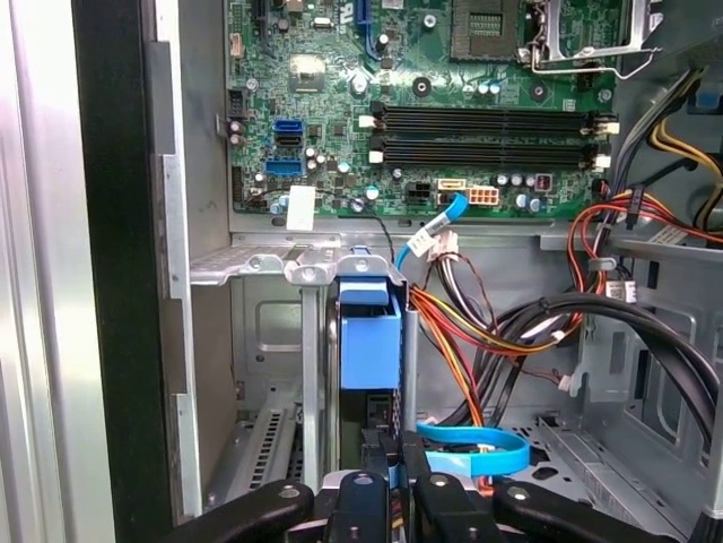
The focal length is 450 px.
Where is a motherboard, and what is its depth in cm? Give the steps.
Position in the image: (395, 106)
Endpoints: (227, 109), (610, 109)
Size in the image = 610 − 227 = 383 px
Physical size ≈ 24.2 cm
Distance from the camera = focal length × physical size / size in the image = 450 × 24.2 / 383 = 28.4 cm
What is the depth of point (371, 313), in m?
0.157
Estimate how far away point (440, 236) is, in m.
0.297
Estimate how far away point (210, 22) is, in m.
0.245
